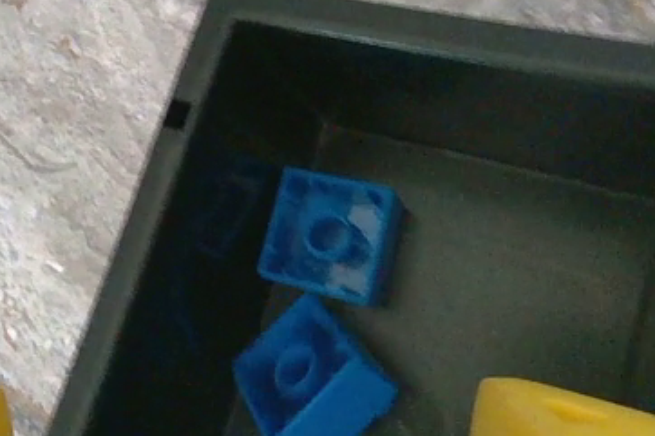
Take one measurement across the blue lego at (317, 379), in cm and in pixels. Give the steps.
Actual span ≈ 3.5 cm
Endpoints: (262, 431), (357, 344)
Apparent span = √((357 - 262)² + (431 - 344)²) = 129 px
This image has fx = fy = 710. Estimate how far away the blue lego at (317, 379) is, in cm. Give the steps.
Distance = focal length · actual span / apparent span = 710 · 3.5 / 129 = 19.3 cm
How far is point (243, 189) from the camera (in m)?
0.187
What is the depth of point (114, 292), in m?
0.156
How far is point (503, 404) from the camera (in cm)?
8.3
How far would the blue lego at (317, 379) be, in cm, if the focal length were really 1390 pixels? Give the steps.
Distance = focal length · actual span / apparent span = 1390 · 3.5 / 129 = 37.7 cm
